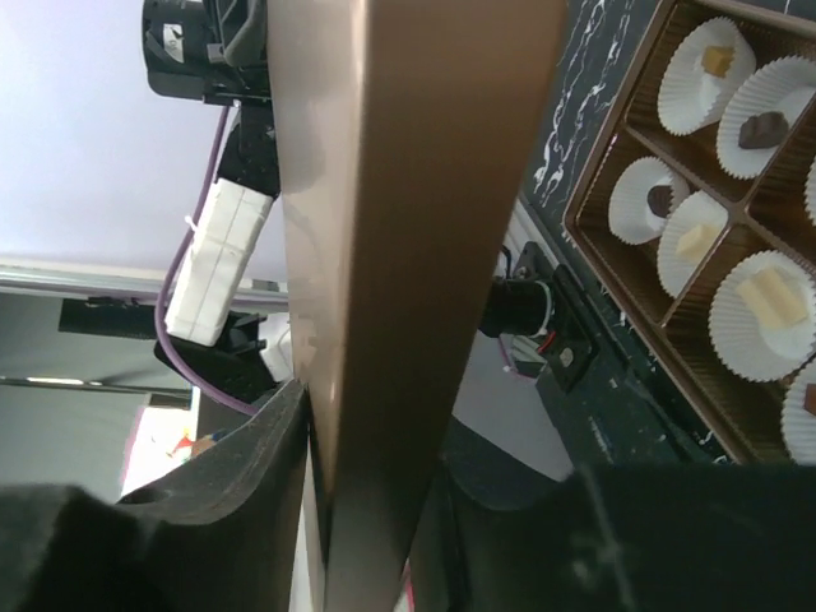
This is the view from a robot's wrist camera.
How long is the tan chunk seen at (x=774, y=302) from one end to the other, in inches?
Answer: around 1.4 in
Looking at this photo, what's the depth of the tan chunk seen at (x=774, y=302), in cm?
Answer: around 33.0 cm
